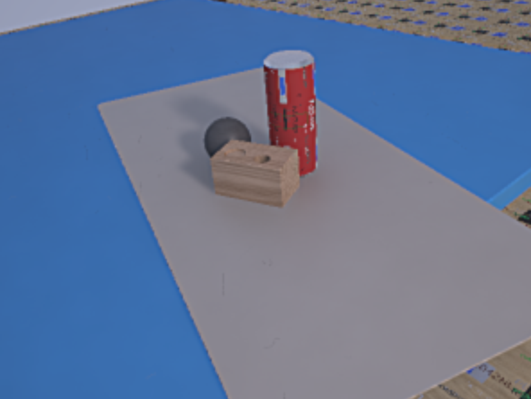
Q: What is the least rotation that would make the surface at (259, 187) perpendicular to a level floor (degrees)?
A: 0
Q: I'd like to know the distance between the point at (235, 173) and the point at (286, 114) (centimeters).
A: 8
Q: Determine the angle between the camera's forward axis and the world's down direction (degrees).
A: 57
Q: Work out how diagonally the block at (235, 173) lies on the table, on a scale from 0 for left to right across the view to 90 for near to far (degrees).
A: 26
